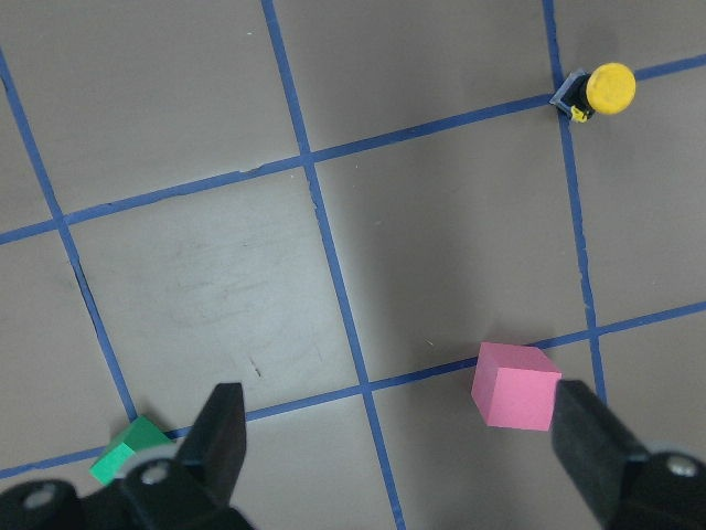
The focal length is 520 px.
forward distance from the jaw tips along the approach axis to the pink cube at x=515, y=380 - 29.2 centimeters
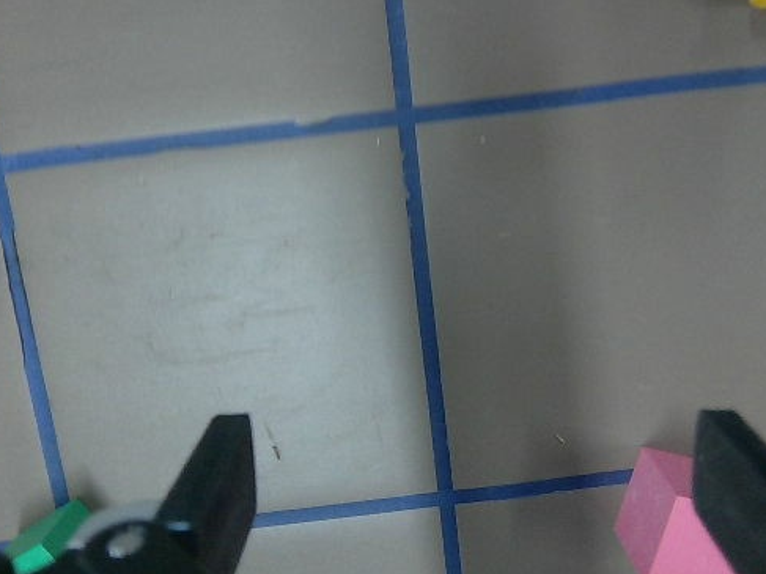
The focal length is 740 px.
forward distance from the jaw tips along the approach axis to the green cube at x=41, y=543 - 21.8 centimeters
